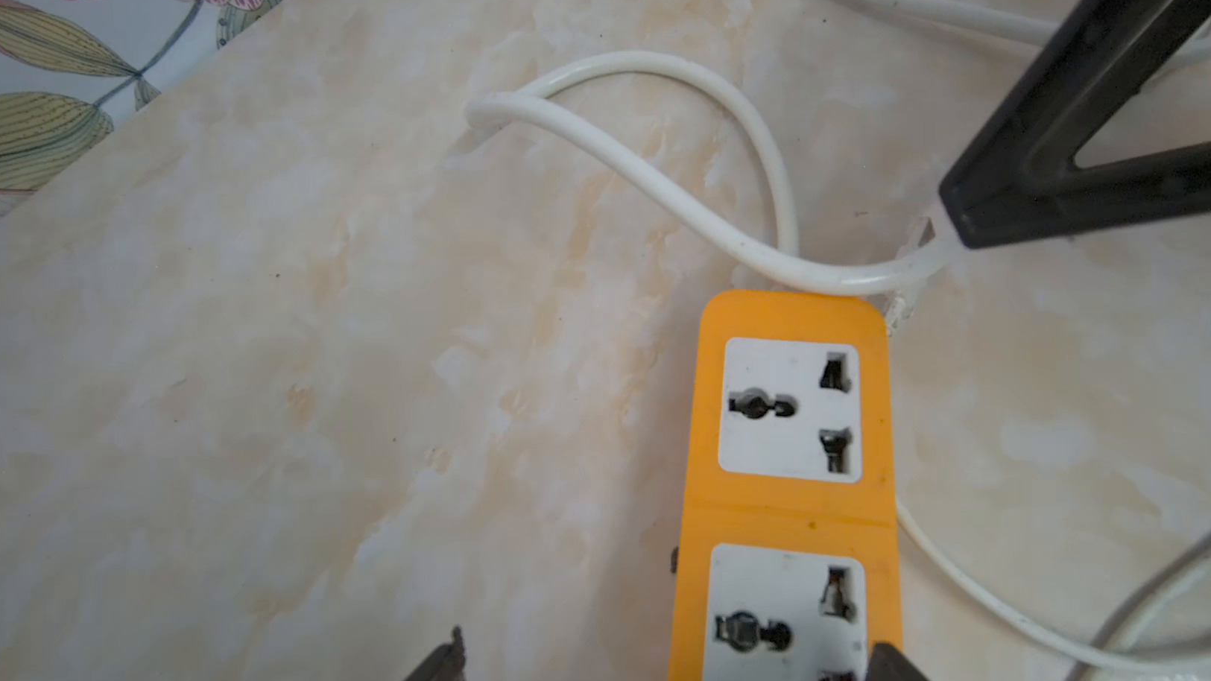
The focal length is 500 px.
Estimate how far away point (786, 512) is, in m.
0.113
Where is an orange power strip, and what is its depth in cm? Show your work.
Pixel: (786, 590)
Edge pixels: (677, 568), (898, 580)
Apparent size = sqrt((898 - 677)^2 + (580 - 568)^2) = 221 px
Real size ≈ 4.7 cm
Depth = focal length * real size / apparent size = 500 * 4.7 / 221 = 10.6 cm
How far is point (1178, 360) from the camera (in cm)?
15.0
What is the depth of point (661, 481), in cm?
15.1
